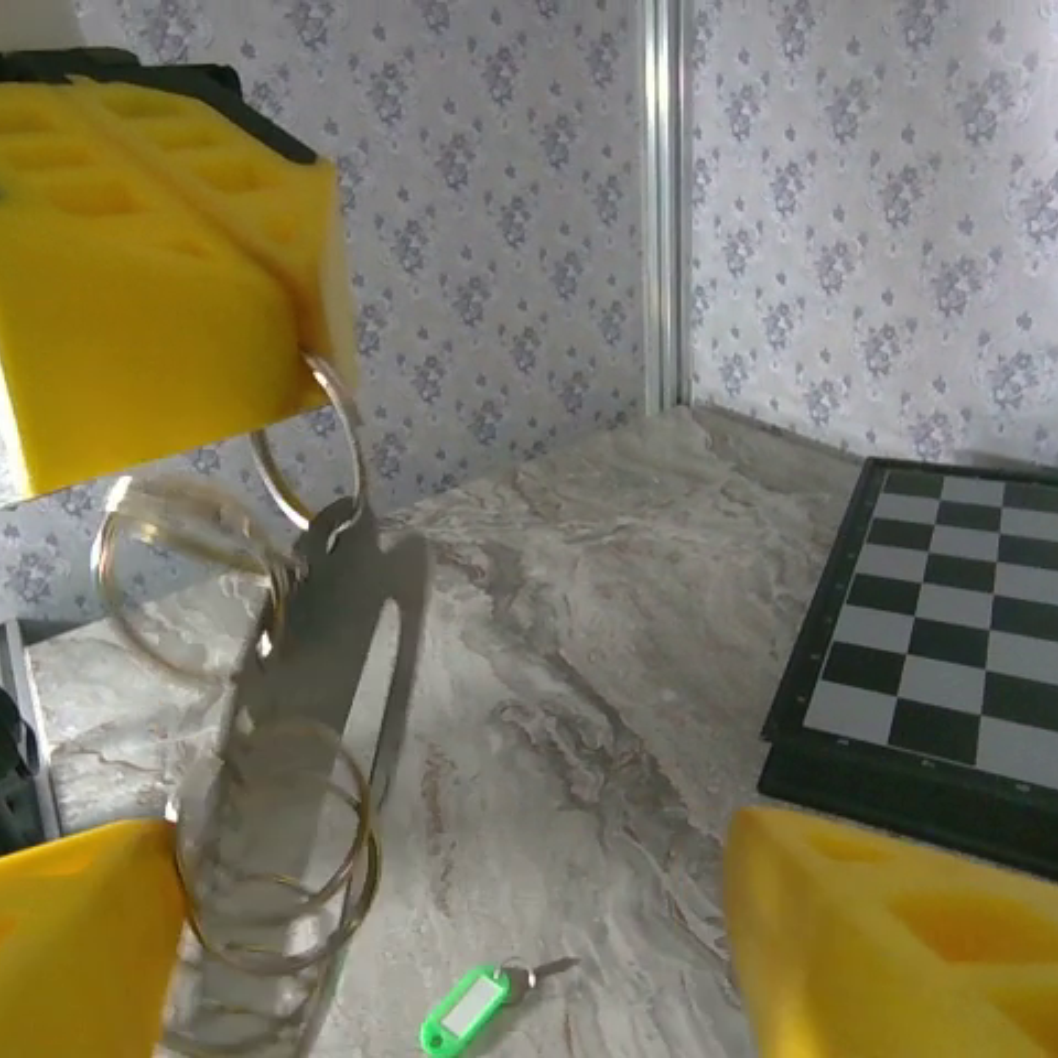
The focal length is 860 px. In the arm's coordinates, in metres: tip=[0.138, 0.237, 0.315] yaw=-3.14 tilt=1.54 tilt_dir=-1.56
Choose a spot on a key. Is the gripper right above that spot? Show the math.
Key: pixel (477, 1017)
Going straight down, the gripper lands: below the picture
Offset right in the picture ≈ -0.026 m
Offset up in the picture ≈ 0.171 m
Picture right, in the arm's axes = (cos(yaw), sin(yaw)) = (cos(-3.14), sin(-3.14)) = (-1.000, -0.002)
Picture up, in the arm's axes = (-sin(yaw), cos(yaw)) = (0.002, -1.000)
Move = offset right · picture right + offset up · picture up = -0.026 · (-1.000, -0.002) + 0.171 · (0.002, -1.000) = (0.026, -0.171) m
Target = tip + move = (0.138, 0.237) + (0.026, -0.171) = (0.164, 0.066) m
Length of the move = √(0.026² + (-0.171)²) = 0.173 m
Lined up (within 0.02 m)? 0.173 ≥ 0.02, so no
